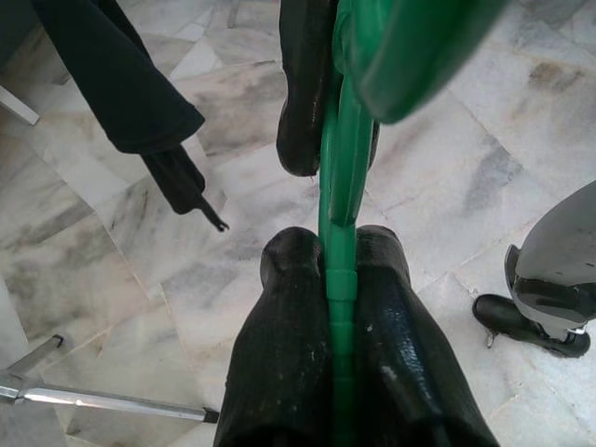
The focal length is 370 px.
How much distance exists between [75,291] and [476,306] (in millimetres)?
951

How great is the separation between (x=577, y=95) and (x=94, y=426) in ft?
4.362

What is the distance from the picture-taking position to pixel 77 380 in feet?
2.861

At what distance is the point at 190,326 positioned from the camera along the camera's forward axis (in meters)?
0.858

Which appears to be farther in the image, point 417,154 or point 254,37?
point 254,37

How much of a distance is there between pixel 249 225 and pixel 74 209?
54.2cm

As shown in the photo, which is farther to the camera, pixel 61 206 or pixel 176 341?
pixel 61 206

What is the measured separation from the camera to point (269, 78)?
3.537 ft

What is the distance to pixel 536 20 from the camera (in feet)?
3.157

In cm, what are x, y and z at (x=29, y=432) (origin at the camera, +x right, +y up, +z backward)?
(-61.4, -47.2, -85.1)

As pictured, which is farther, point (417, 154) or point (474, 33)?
point (417, 154)

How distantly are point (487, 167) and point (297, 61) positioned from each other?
2.880 ft

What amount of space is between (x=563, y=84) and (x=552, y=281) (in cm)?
75.6

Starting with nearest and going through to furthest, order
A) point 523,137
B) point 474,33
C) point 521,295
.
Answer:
point 474,33 < point 521,295 < point 523,137

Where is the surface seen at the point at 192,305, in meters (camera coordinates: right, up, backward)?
(-0.249, -0.189, -0.876)

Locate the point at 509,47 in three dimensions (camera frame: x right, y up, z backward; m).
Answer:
(0.538, 0.452, -0.949)

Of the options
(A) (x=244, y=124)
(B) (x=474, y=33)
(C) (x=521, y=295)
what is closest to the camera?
(B) (x=474, y=33)

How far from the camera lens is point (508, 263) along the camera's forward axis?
439 mm

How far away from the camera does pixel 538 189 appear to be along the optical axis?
0.797 metres

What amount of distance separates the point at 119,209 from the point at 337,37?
3.539ft

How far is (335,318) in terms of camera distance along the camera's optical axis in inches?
2.68

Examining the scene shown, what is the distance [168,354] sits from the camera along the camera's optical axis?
2.775 feet

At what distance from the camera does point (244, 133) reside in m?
1.024
